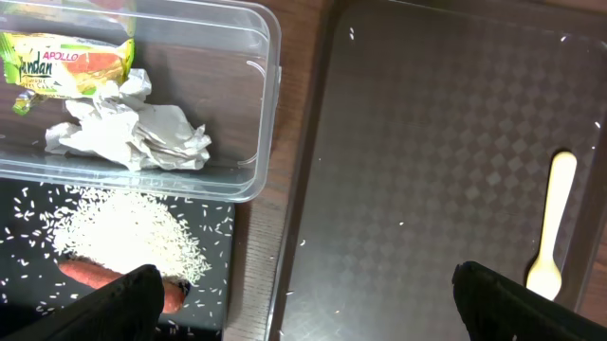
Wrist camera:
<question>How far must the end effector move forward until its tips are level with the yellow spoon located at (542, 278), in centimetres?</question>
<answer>About 15.7 cm</answer>
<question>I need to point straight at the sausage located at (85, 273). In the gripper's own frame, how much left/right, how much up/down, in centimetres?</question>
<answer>Left: 22.3 cm; down: 15.7 cm</answer>
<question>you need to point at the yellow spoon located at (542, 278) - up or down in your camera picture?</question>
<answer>Down</answer>
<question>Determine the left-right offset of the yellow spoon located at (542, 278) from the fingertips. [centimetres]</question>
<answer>Right: 23.9 cm</answer>
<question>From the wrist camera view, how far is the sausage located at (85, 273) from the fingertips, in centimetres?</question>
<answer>About 31.7 cm</answer>
